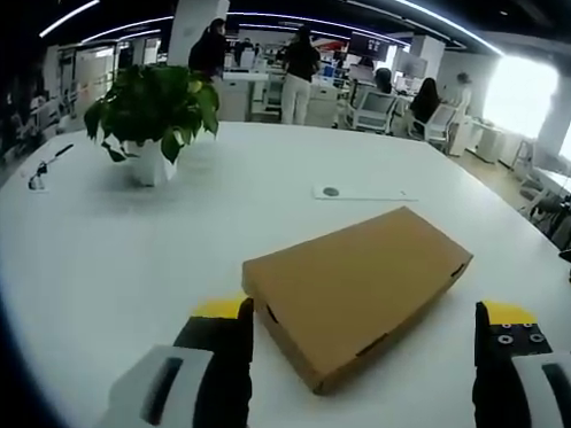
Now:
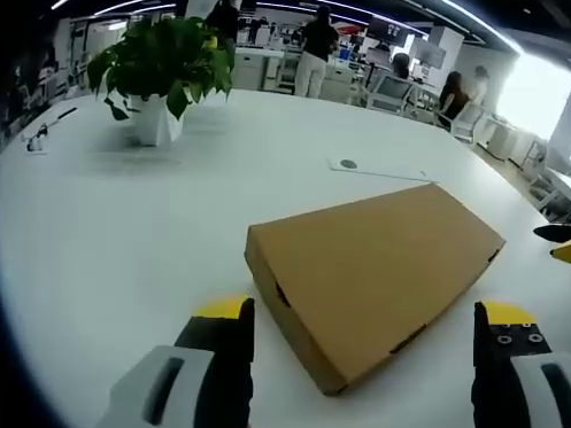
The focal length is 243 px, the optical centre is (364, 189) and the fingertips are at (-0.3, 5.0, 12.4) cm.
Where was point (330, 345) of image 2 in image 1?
[311, 352]
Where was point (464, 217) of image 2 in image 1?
[434, 237]
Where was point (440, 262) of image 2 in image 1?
[406, 280]
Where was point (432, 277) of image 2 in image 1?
[397, 293]
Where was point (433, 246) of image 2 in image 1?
[401, 266]
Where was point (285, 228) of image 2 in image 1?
[276, 261]
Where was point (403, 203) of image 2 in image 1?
[380, 229]
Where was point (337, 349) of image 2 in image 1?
[317, 354]
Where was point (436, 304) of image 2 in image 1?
[400, 315]
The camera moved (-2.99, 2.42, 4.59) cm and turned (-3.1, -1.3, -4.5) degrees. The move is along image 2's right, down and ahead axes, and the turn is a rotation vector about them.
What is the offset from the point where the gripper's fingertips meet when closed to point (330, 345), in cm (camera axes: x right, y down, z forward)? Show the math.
Same point in image 1: (311, 352)
Lens distortion: too large to triangulate
Estimated depth ≈ 13.6 cm
Right of the camera ≈ -2.3 cm
Down from the camera ≈ 10.4 cm
Offset = (right, down, depth) - fingertips = (-2.3, 10.4, 13.6) - (-0.3, 5.0, 12.4) = (-2.0, 5.4, 1.2) cm
If I closed now, would that point be between the fingertips? no
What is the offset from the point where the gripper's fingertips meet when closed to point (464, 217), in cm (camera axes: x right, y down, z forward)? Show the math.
Same point in image 1: (434, 237)
Lens distortion: too large to triangulate
Estimated depth ≈ 32.7 cm
Right of the camera ≈ 14.4 cm
Down from the camera ≈ 4.1 cm
Offset = (right, down, depth) - fingertips = (14.4, 4.1, 32.7) - (-0.3, 5.0, 12.4) = (14.7, -0.9, 20.3) cm
If I closed now, would that point be between the fingertips? no
